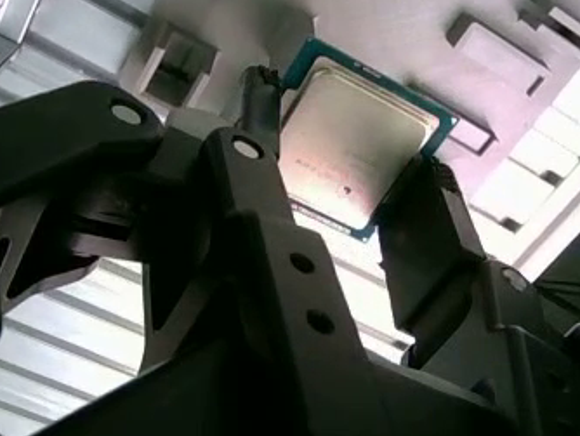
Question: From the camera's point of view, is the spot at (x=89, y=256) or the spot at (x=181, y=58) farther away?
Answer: spot at (x=181, y=58)

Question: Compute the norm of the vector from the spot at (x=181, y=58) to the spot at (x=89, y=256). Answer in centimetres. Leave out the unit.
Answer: 27.1

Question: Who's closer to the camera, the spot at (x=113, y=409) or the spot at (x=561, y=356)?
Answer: spot at (x=113, y=409)

